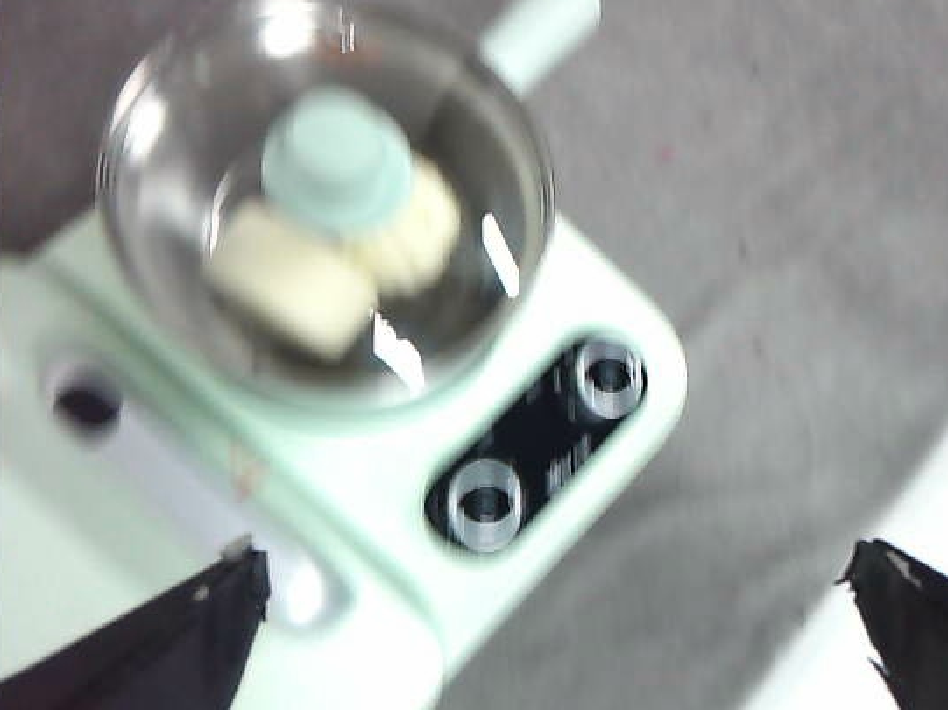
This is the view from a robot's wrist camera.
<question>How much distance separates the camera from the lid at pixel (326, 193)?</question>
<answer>Around 25 centimeters.</answer>
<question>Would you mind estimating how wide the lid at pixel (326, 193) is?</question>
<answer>15 centimeters or so.</answer>
